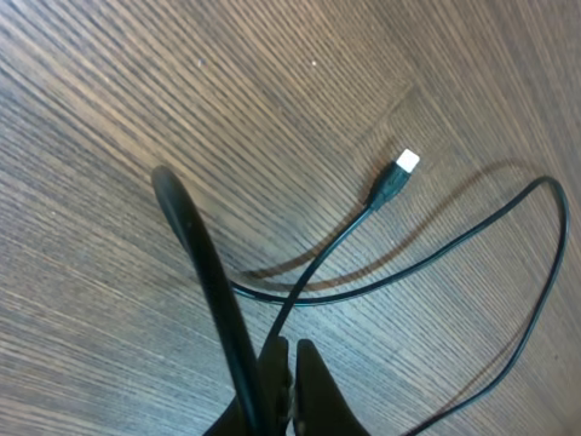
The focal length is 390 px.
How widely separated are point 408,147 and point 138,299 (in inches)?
4.91

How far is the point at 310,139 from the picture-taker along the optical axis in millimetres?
149

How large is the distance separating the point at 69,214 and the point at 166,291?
1.65 inches

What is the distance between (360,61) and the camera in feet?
0.483

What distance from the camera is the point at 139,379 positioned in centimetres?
15.0

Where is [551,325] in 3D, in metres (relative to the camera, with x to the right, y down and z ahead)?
(0.186, 0.076, 0.274)

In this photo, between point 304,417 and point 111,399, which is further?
point 111,399

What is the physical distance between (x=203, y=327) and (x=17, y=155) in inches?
3.39

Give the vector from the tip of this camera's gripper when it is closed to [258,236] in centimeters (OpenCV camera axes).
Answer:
(-1.3, -2.7, 5.7)

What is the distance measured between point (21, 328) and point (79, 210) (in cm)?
4.3

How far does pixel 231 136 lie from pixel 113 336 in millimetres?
82

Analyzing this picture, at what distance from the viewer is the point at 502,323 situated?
0.806 ft

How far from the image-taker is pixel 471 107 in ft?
0.584

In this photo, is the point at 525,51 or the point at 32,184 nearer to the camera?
the point at 32,184

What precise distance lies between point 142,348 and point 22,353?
0.037 m

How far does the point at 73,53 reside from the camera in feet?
0.360

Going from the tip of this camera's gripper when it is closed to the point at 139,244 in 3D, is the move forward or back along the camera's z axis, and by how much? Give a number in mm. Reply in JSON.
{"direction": "forward", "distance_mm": 39}

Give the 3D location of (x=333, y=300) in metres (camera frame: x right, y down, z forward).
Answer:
(0.020, 0.038, 0.179)

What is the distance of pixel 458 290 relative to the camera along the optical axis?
0.215m

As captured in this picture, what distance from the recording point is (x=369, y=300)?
189 millimetres

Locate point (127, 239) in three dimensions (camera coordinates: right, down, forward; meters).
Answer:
(-0.054, 0.007, 0.132)

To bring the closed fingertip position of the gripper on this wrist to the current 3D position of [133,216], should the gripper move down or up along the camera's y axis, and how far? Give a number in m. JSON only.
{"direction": "up", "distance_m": 0.035}

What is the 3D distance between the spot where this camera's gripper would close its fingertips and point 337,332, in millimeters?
96

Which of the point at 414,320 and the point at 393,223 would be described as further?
the point at 414,320

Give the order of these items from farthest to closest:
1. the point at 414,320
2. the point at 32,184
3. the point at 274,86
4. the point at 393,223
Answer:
the point at 414,320 > the point at 393,223 > the point at 274,86 > the point at 32,184

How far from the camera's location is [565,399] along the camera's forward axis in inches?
12.73

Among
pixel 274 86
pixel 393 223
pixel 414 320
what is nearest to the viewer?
pixel 274 86
